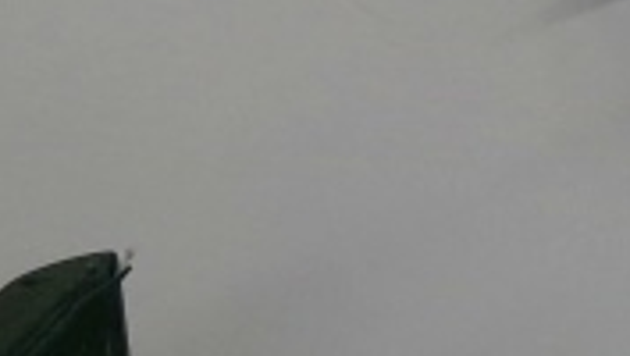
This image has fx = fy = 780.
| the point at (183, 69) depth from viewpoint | 0.327 m |
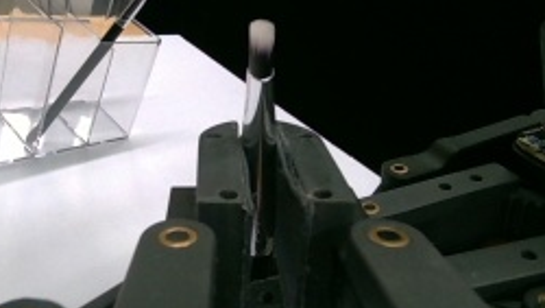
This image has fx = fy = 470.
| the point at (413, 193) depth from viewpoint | 0.148 m |
